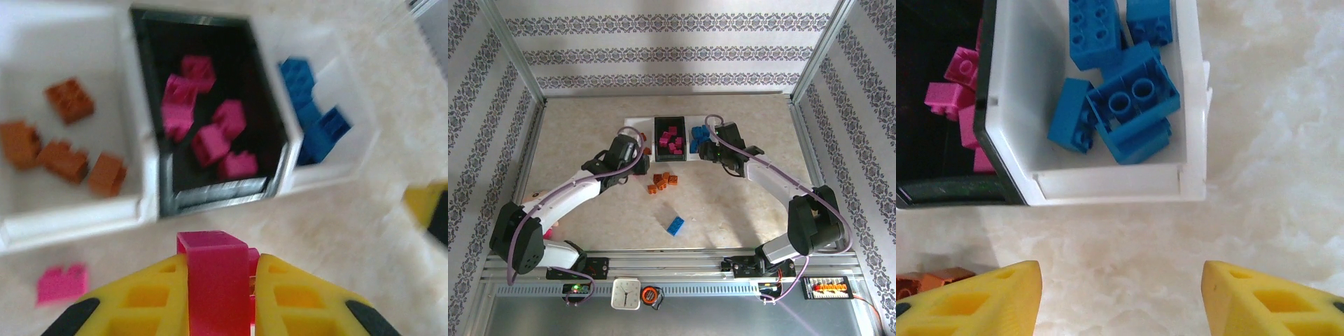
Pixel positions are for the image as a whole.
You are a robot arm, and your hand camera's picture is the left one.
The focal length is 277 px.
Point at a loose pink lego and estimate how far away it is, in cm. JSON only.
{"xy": [61, 283], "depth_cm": 19.5}
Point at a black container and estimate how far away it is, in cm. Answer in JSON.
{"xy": [162, 183], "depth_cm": 21.5}
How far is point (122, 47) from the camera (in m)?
0.224
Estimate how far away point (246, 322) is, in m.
0.081
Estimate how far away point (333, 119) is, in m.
0.308
